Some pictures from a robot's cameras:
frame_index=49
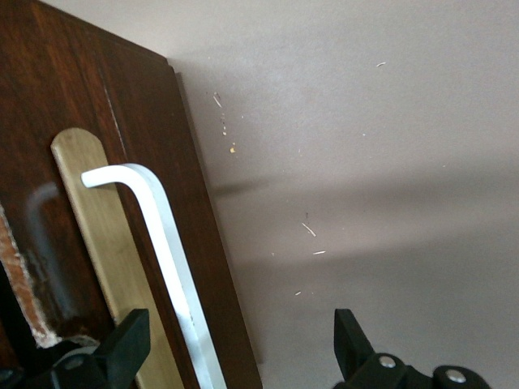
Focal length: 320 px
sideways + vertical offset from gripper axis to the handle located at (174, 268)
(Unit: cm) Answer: left: 3.0 cm, up: 3.1 cm
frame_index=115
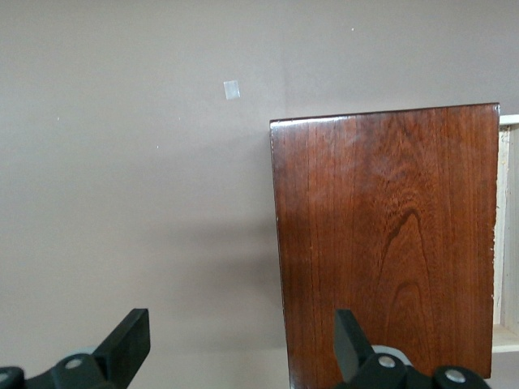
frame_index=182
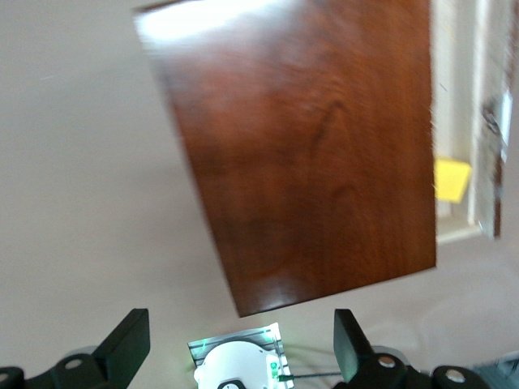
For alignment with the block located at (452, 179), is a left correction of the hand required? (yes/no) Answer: no
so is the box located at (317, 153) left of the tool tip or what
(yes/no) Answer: no
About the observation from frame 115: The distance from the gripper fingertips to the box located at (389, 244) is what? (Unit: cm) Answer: 26.0 cm
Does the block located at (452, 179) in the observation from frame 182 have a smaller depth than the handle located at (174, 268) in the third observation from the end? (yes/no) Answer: no
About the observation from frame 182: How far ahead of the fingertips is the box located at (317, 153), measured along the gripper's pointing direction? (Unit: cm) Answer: 16.6 cm
